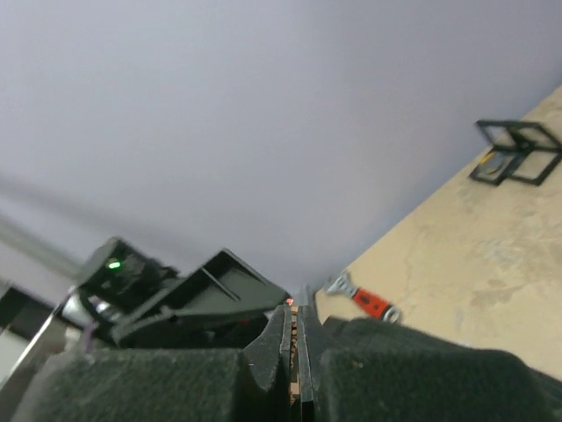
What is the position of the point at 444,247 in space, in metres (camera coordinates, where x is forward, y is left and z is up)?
(0.641, -0.283, -0.063)

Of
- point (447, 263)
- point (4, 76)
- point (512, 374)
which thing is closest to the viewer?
point (512, 374)

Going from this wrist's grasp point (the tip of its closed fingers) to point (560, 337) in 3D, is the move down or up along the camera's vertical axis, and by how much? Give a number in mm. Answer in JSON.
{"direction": "down", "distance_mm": 106}

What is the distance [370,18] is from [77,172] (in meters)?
0.619

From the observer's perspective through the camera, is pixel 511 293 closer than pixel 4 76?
Yes

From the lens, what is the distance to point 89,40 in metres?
0.650

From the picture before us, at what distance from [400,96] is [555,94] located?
273 millimetres

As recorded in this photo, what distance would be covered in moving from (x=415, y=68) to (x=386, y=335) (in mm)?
467

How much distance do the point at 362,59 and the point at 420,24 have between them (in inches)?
4.35

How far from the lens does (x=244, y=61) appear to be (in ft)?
2.189

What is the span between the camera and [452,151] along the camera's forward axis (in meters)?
0.740

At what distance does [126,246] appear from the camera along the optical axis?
1.170ft

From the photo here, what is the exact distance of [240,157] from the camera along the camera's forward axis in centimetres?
75.2

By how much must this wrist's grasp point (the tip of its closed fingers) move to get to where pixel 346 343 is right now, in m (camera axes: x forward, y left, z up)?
(0.530, -0.113, -0.200)

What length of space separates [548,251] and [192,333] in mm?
471

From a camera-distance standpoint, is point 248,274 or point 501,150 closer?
point 248,274

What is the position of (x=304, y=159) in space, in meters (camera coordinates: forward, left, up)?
(0.754, -0.047, 0.101)

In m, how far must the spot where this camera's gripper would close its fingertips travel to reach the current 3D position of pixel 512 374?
0.118

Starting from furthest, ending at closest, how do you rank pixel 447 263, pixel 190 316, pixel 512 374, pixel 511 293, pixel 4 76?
1. pixel 4 76
2. pixel 447 263
3. pixel 511 293
4. pixel 190 316
5. pixel 512 374

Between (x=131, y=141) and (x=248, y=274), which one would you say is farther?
(x=131, y=141)

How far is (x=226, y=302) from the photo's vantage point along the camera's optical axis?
0.268m

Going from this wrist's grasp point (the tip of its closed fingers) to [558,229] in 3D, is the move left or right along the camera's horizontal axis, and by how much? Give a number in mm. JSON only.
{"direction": "right", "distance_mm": 372}

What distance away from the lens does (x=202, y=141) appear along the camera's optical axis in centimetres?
73.6

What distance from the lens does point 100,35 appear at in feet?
2.118

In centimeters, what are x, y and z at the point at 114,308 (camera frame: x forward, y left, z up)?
(35.1, 15.1, -8.8)

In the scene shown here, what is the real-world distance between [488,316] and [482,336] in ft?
0.092

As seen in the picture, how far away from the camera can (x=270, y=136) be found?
731mm
